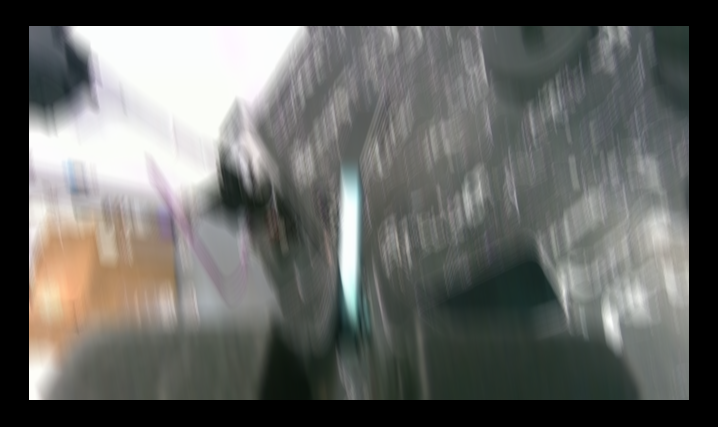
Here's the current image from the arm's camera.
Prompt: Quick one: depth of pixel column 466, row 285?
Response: ~35.6 centimeters.

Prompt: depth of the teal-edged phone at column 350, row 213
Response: ~12.5 centimeters.

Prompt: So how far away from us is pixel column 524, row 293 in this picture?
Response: ~31.7 centimeters.

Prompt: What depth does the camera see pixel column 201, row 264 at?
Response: ~79.5 centimeters.

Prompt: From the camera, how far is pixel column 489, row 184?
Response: ~37.0 centimeters.

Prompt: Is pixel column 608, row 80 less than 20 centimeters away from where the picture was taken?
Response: No.

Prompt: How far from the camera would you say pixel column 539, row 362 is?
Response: ~3.1 centimeters.

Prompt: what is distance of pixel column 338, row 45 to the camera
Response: ~61.7 centimeters.

